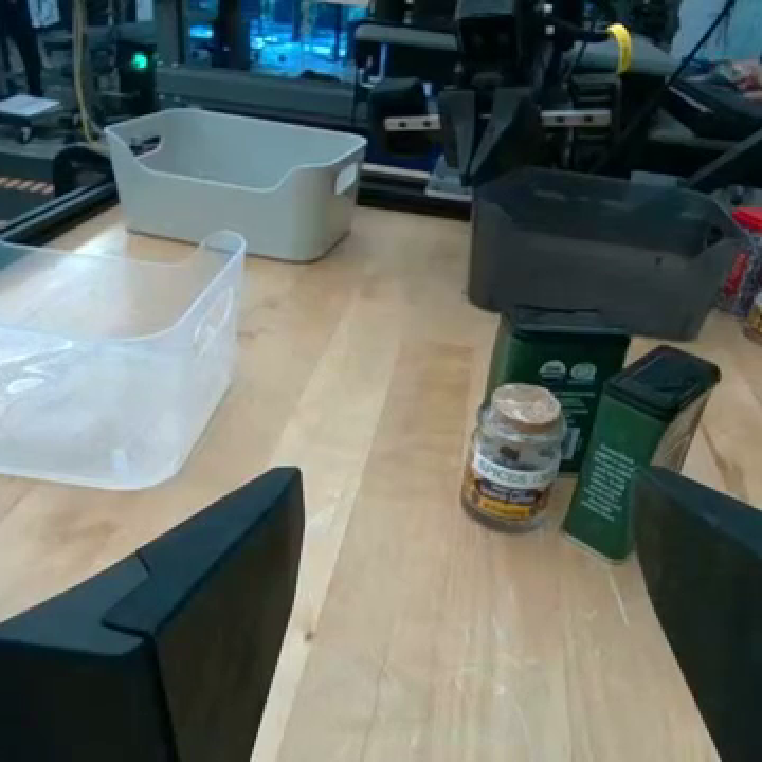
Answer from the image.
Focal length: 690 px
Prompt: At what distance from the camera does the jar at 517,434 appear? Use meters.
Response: 0.29 meters or so.

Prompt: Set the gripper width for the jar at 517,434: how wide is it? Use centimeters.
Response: The jar at 517,434: about 4 centimeters.

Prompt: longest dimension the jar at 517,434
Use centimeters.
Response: 7 centimeters.

